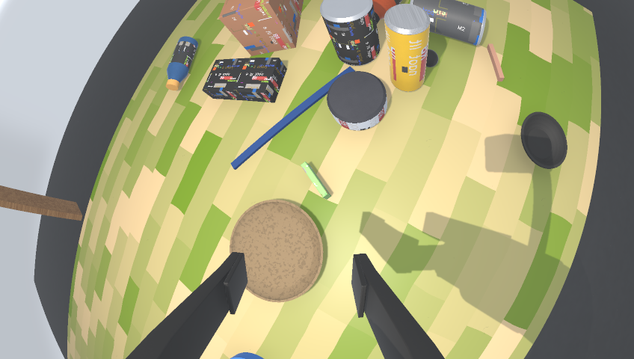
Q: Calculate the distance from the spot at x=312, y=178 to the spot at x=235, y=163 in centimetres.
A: 14.4
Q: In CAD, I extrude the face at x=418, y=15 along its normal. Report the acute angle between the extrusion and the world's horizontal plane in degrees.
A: 90
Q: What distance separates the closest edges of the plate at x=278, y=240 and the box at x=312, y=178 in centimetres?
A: 3.1
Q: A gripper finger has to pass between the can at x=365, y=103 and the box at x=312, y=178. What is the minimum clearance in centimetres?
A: 7.4
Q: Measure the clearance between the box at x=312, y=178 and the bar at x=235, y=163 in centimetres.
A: 7.8
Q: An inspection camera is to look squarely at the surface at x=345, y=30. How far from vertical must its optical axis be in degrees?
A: 90
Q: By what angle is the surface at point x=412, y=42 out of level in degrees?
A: 90
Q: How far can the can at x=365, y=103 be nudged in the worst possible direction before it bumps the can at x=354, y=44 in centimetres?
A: 3.0
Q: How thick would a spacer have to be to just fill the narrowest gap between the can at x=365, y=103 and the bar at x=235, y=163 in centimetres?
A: 0.9
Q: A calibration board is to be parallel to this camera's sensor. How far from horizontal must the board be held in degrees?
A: 21
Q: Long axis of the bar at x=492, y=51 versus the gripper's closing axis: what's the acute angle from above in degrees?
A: 88
